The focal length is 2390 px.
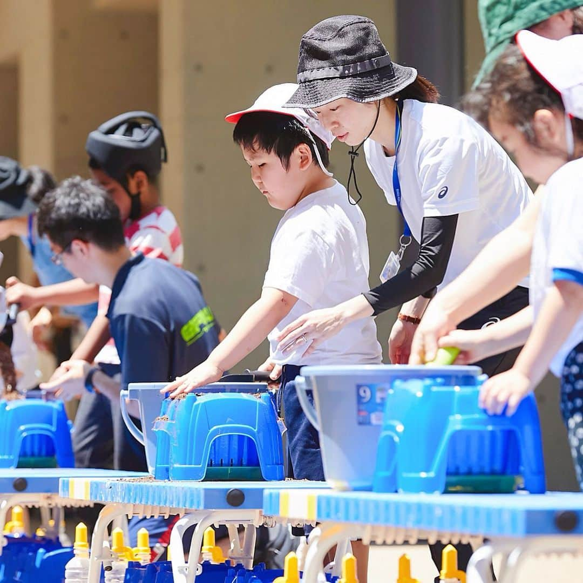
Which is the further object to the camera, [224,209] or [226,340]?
[224,209]

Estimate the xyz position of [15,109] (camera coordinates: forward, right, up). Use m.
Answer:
(17.73, -2.05, 1.35)

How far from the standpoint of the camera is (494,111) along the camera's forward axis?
3662mm

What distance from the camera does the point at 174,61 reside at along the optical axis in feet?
43.8

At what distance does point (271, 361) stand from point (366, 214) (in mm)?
6891

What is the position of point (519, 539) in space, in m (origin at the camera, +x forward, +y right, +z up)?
(3.09, 0.29, -0.32)

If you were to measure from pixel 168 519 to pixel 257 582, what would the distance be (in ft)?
8.53

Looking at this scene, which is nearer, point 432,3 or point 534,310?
point 534,310

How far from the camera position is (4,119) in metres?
17.7

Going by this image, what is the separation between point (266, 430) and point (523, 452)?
4.79 ft

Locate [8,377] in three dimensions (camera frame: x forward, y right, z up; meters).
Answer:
(8.56, -1.01, -0.31)

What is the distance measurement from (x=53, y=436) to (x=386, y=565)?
348cm

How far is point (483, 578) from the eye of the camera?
3.20 meters

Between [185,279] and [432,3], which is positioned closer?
[185,279]

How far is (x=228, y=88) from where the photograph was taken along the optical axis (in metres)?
13.2

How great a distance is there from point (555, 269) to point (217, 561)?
2.98 m

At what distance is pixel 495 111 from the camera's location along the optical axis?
12.0ft

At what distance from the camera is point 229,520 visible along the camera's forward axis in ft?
15.3

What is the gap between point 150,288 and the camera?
278 inches

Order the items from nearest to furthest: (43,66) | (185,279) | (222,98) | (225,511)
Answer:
(225,511) → (185,279) → (222,98) → (43,66)

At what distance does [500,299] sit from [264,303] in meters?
0.52

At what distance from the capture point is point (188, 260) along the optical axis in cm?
1326

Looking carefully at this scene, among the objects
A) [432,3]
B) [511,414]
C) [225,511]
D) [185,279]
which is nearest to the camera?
[511,414]
